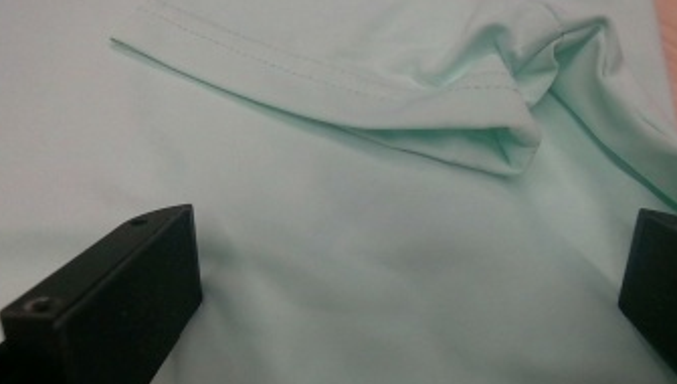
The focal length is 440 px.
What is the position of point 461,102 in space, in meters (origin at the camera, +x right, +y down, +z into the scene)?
(0.027, -0.020, 0.094)

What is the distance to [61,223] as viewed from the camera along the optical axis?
9.7 cm

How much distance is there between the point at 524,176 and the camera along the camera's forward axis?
0.09m

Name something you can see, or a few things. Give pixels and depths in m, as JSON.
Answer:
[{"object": "folded sleeve", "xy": [393, 75], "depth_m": 0.104}]

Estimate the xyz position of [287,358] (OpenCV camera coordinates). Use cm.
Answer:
(-0.9, 3.0, 8.1)

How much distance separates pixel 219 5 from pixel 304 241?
0.260 feet

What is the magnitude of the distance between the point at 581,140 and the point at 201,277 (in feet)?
0.28

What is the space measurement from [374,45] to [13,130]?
9.0 centimetres

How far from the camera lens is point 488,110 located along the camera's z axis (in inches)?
3.62

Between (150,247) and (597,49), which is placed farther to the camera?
(597,49)

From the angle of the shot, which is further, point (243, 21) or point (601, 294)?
point (243, 21)

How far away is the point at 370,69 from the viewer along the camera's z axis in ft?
0.35

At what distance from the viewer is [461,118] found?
0.09m

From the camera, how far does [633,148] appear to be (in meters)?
0.09

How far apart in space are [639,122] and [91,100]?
0.417 ft

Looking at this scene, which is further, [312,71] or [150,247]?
[312,71]

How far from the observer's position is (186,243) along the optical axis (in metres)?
0.08

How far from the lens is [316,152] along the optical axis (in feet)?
0.32
